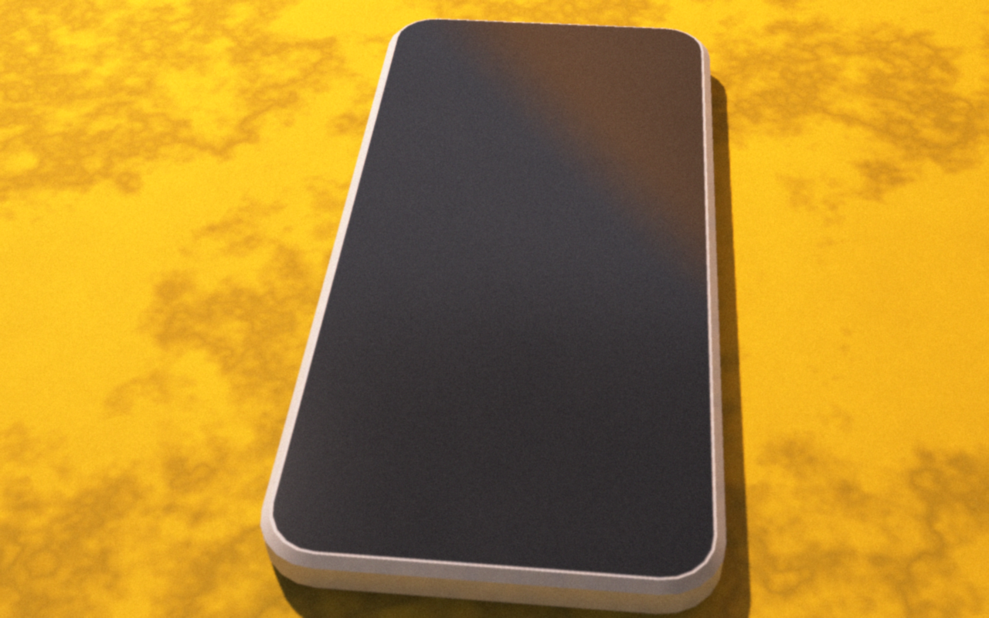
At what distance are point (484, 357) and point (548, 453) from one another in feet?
0.073

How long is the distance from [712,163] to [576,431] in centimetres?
7.3

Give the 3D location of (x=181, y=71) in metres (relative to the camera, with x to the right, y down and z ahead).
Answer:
(-0.069, -0.052, 0.283)

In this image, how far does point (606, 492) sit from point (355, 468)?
0.038 m

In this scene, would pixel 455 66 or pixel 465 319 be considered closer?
pixel 465 319

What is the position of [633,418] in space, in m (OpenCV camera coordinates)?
(0.022, 0.017, 0.201)

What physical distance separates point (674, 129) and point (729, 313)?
44mm

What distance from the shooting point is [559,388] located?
0.676ft

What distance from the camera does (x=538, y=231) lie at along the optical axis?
23.3cm

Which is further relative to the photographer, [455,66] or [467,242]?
[455,66]

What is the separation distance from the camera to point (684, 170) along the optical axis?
0.244 meters

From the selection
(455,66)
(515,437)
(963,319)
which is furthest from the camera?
(455,66)

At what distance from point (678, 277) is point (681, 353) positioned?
0.018m

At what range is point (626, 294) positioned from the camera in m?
0.221

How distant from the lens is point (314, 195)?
0.253 metres

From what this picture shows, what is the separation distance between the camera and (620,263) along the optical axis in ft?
0.743

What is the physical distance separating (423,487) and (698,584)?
4.3cm

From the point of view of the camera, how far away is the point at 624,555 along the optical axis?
184 millimetres

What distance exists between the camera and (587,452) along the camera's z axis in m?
0.197

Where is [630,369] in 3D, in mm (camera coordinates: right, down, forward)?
(22, 10, 209)

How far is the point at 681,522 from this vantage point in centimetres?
18.8

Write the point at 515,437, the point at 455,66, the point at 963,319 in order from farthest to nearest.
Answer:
1. the point at 455,66
2. the point at 963,319
3. the point at 515,437
